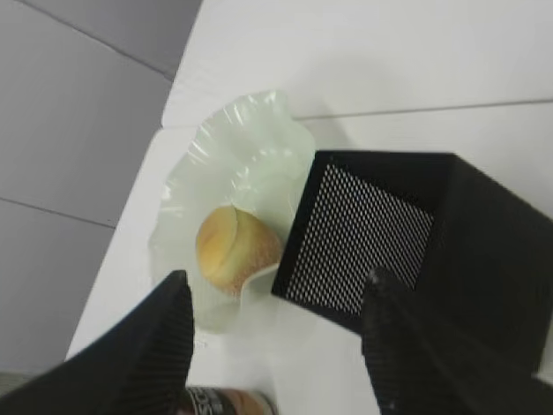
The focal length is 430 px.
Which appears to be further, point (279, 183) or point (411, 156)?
point (279, 183)

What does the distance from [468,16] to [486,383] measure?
0.956 ft

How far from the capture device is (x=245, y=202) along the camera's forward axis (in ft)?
1.423

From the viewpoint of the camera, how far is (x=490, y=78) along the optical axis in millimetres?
267

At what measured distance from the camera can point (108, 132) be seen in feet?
3.527

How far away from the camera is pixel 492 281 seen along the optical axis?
173mm

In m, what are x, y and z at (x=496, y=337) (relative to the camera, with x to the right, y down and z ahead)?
(0.090, 0.053, 0.180)

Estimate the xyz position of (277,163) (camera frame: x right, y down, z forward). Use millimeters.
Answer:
(1, -41, 408)

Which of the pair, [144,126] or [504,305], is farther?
[144,126]

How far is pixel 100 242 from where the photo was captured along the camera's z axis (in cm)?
112.9

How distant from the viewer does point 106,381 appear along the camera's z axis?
0.232 feet

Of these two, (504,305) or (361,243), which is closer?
(504,305)

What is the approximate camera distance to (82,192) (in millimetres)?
1077

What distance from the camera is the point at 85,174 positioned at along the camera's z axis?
1071mm

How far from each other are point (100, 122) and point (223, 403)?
92.7 centimetres

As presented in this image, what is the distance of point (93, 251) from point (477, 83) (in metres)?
1.056

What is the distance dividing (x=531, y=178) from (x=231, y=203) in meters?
0.283

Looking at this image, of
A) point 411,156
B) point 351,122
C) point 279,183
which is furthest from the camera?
point 279,183

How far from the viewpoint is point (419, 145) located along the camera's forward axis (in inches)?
11.61

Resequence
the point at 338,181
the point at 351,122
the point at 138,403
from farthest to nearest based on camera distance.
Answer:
the point at 351,122
the point at 338,181
the point at 138,403

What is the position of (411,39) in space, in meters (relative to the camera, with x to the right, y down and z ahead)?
(0.103, -0.129, 0.328)

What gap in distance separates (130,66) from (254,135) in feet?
2.615

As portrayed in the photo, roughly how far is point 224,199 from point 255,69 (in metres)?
0.172
